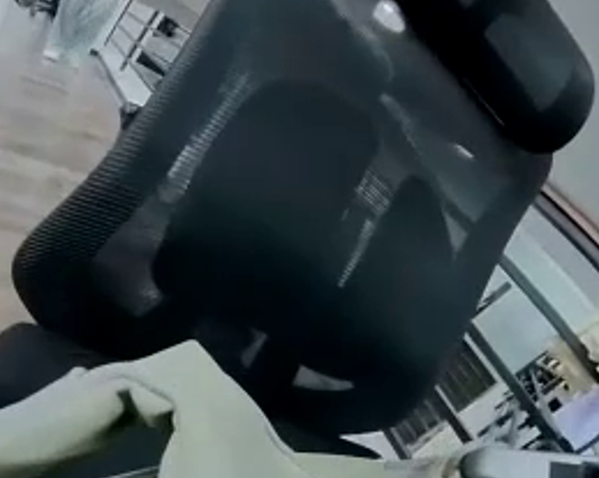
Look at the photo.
estimated depth of the spot at pixel 119,84 ... 2797 mm.
the spot at pixel 250,102 z distance from camera ... 281 mm.
sensor-to-spot at pixel 415,218 distance ... 381 mm.
